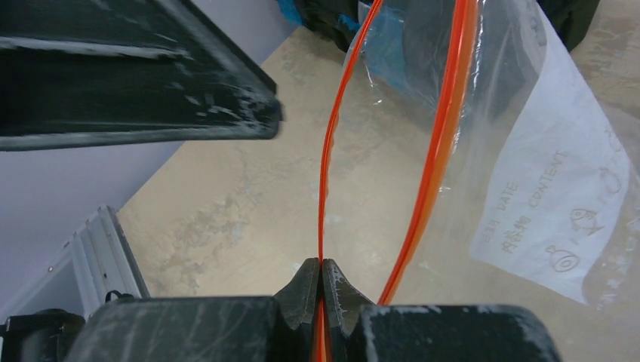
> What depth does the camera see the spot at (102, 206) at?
22.5 inches
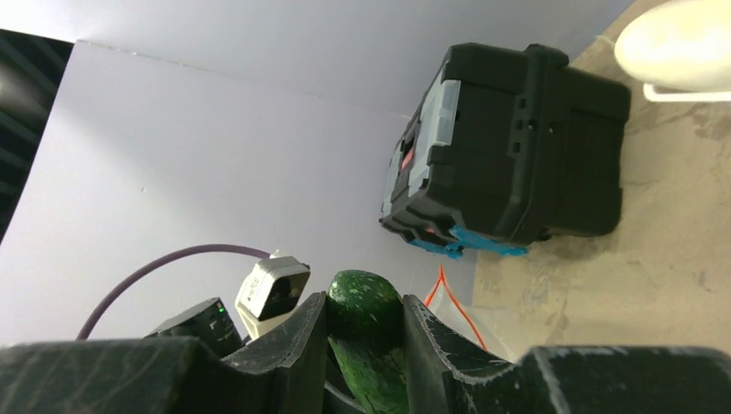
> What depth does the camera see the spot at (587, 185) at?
15.0 inches
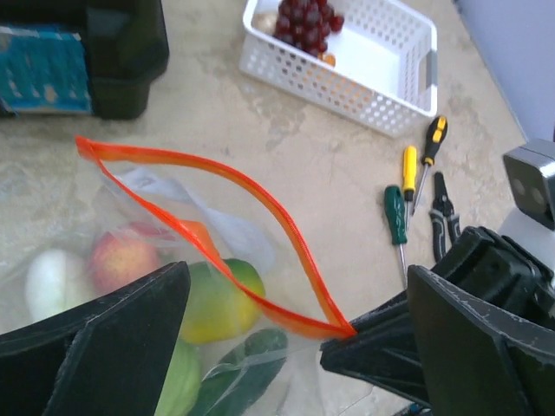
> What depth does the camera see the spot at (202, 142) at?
18.8 inches
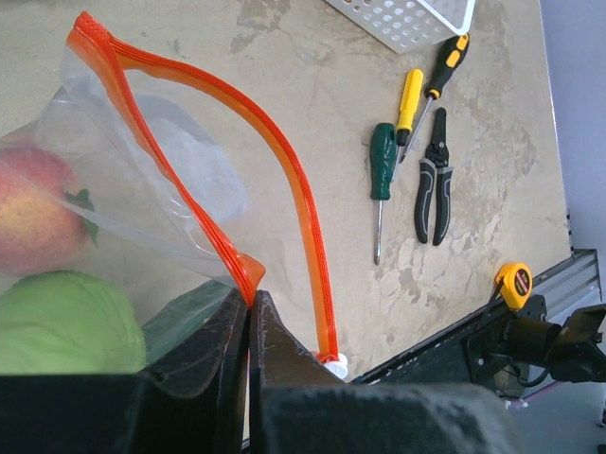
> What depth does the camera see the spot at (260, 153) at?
15.7 inches
